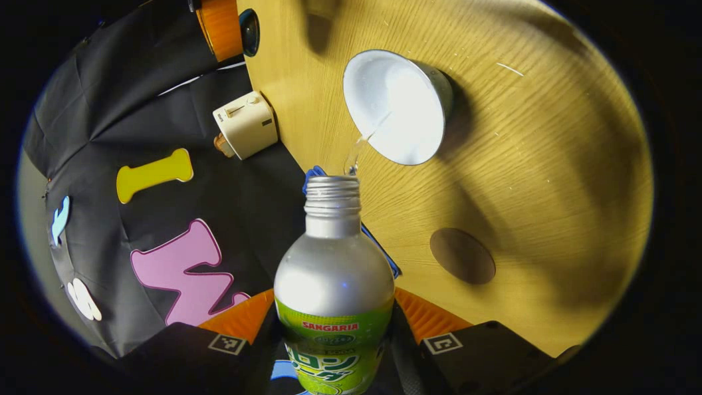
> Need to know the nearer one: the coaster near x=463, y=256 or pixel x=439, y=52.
pixel x=439, y=52
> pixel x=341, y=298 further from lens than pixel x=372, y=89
no
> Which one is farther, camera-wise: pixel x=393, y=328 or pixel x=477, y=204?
pixel x=477, y=204
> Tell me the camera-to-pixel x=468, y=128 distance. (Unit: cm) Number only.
15.1
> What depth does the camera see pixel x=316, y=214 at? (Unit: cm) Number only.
9.9
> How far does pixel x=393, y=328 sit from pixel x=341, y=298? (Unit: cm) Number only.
4.2
